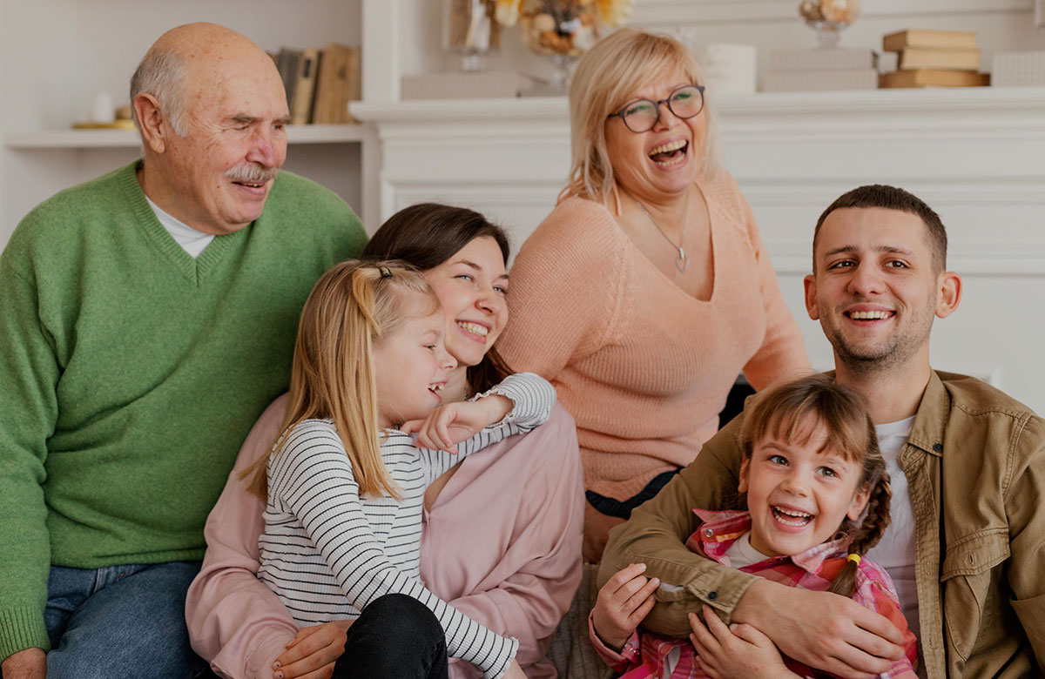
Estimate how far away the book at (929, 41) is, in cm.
263.7
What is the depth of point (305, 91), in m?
3.131
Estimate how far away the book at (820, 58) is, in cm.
270.3
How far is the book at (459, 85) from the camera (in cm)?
290.6
